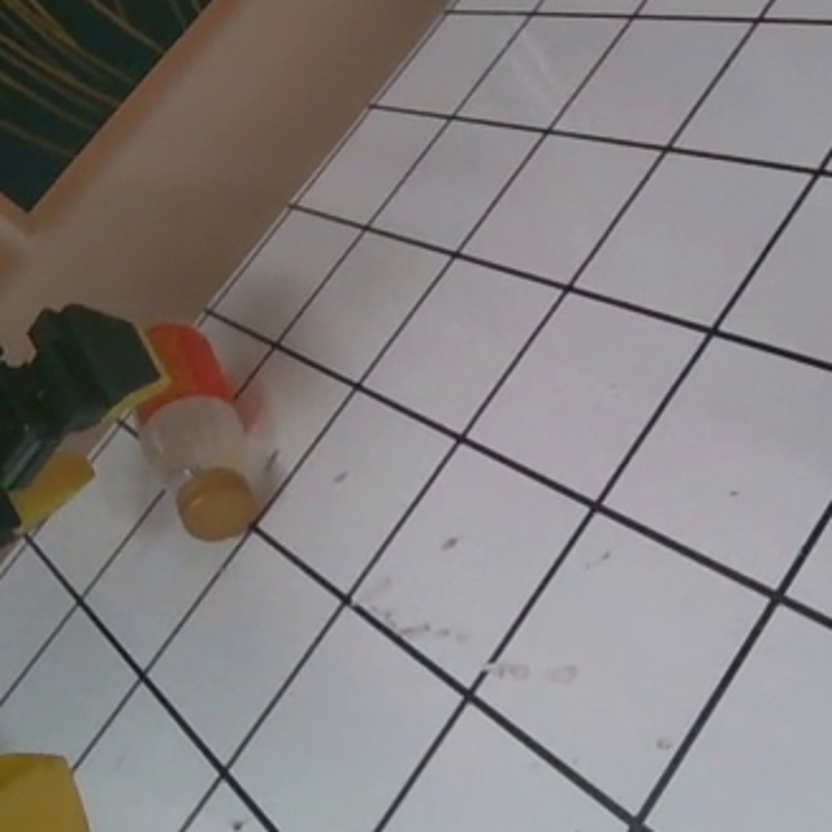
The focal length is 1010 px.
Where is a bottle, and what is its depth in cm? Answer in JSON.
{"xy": [196, 442], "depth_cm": 57.1}
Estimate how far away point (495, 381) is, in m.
0.53
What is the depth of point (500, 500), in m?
0.48
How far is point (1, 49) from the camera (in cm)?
66.4
